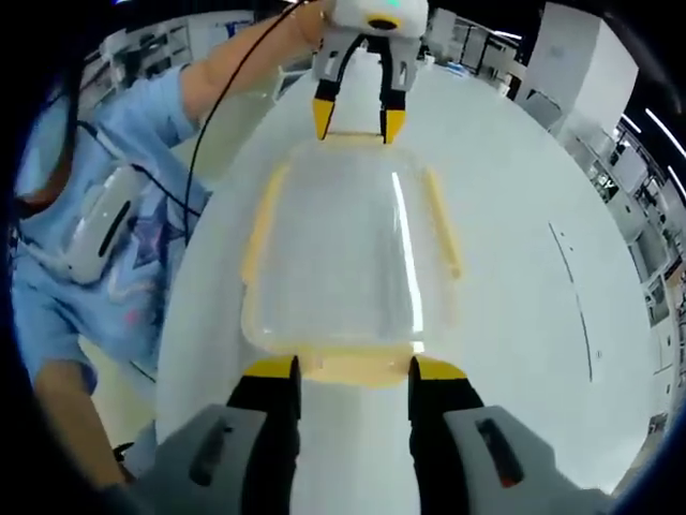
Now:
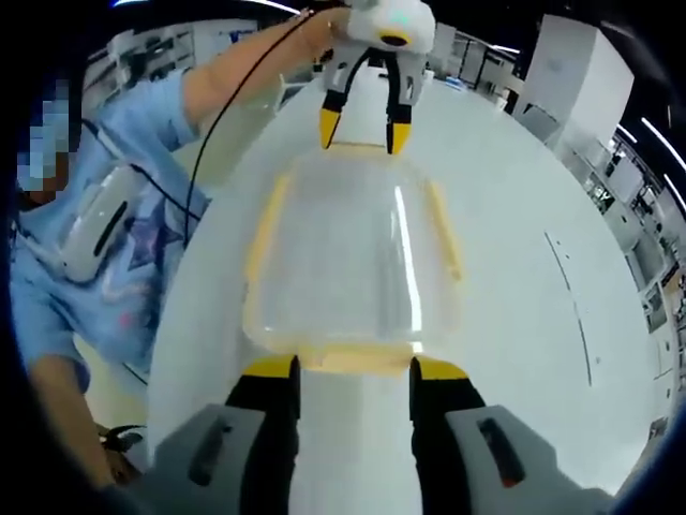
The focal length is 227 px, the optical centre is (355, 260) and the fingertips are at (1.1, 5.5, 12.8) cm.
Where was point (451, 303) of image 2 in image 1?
[450, 301]
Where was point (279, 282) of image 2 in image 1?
[275, 280]
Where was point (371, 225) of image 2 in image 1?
[368, 218]
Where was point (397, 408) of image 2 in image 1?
[395, 408]
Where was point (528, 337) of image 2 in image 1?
[527, 333]
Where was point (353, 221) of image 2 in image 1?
[347, 215]
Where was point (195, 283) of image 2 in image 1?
[196, 282]
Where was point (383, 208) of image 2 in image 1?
[381, 200]
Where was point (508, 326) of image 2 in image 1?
[506, 322]
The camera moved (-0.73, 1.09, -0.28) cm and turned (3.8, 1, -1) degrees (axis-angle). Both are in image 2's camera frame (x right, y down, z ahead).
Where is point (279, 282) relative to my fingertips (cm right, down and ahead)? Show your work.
Same point in image 1: (275, 280)
Lens distortion: small
Without the rotation = (275, 280) rotated by (-3.8, -1, 1) degrees = (269, 294)
Parallax in y = 294 - 282 = 12 px
Pixels from centre = 294 - 260 = 34 px
Depth = (focal length · move down - pixels from centre · move ahead) / parallax = (227 · 1.09 - 34 · (-0.28)) / 12 = (247.43 - (-9.52)) / 12 = 256.95 / 12 = 21.4 cm
Right of the camera ≈ -7.5 cm
Down from the camera ≈ 2.2 cm
Offset = (right, down, depth) - fingertips = (-7.5, 2.2, 21.4) - (1.1, 5.5, 12.8) = (-8.6, -3.3, 8.6) cm
Between the fingers? no
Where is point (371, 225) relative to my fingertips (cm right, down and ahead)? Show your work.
Same point in image 1: (368, 218)
Lens distortion: small
Without the rotation = (368, 218) rotated by (-3.8, -1, 1) degrees = (365, 234)
Parallax in y = 234 - 225 = 9 px, too small to triangulate
Depth by eye ≈ 25.5 cm
Right of the camera = (x - centre x) · depth / focal length = (371 - 355) · 25.5 / 227 = 1.8 cm
Down from the camera = (y - centre y) · depth / focal length = (225 - 260) · 25.5 / 227 = -3.9 cm
Offset = (right, down, depth) - fingertips = (1.8, -3.9, 25.5) - (1.1, 5.5, 12.8) = (0.7, -9.4, 12.7) cm
Between the fingers? no
